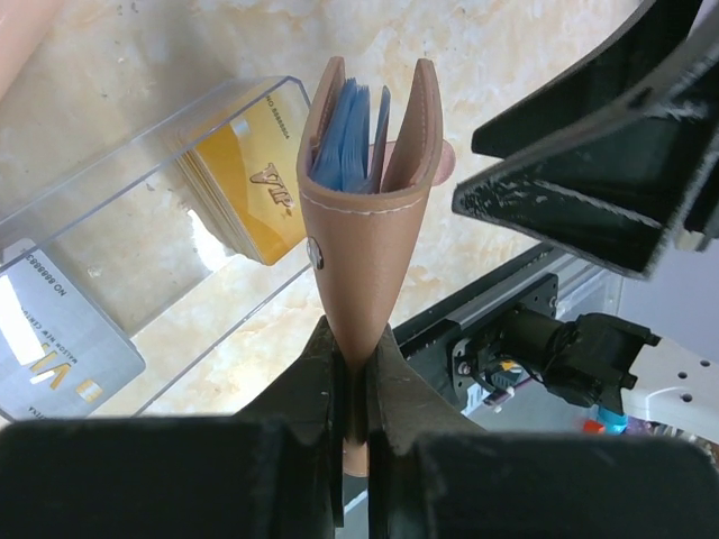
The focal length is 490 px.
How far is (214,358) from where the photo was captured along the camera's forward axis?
0.32 meters

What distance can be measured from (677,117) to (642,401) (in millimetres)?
338

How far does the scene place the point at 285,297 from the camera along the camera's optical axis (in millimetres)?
348

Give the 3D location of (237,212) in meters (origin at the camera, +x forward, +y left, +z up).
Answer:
(0.255, 0.064, 0.030)

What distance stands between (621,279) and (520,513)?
2.730 feet

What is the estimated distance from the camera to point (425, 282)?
0.45 m

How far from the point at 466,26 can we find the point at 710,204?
0.915 feet

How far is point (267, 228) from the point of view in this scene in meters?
0.27

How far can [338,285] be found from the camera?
9.6cm

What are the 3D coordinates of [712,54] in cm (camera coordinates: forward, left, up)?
(13.3, -9.7, 5.9)

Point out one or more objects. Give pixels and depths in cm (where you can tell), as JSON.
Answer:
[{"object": "grey card", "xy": [39, 348], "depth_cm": 21.2}, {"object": "clear box", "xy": [140, 270]}, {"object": "brown card holder", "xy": [371, 241], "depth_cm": 8.9}]

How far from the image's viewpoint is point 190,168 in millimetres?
251

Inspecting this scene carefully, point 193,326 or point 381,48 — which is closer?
point 193,326

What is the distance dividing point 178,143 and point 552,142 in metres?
0.18

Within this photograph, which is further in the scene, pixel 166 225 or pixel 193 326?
pixel 193 326

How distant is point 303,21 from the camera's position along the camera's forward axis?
0.30 m

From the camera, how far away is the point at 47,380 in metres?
0.22

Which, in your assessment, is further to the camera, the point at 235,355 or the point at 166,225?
the point at 235,355
